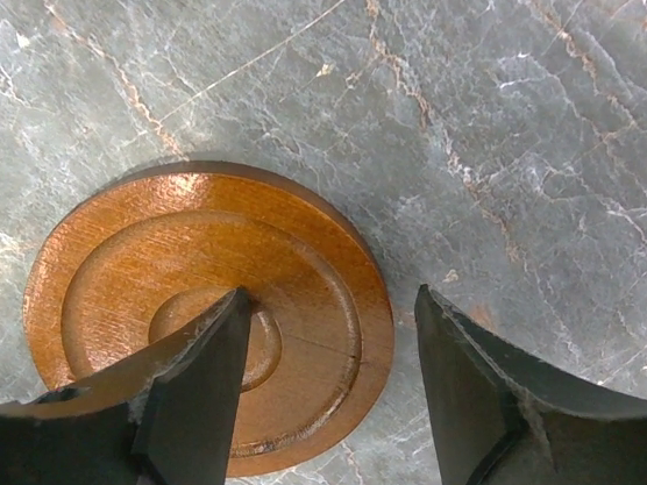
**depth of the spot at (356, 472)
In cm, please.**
19.1 cm

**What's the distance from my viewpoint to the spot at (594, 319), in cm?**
16.4 cm

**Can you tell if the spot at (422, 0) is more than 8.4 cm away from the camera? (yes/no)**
Yes

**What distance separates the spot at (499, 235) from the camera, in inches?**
5.9 in

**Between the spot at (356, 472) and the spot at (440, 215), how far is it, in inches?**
4.2 in

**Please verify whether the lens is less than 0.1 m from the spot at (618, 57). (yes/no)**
No

